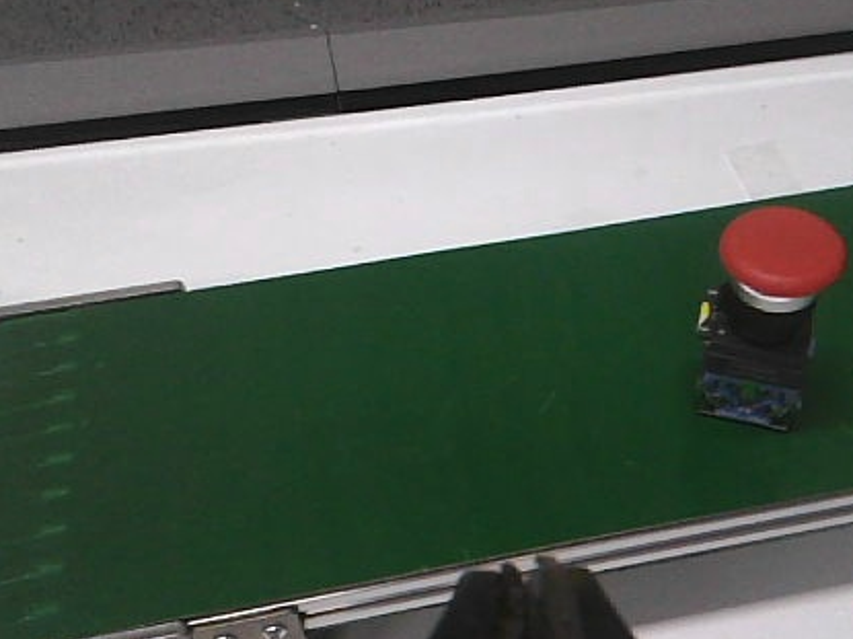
| the red button at <784, 253> est. width (millimeters) | 38 |
| depth of the red button at <784, 253> (millimeters) | 317 |
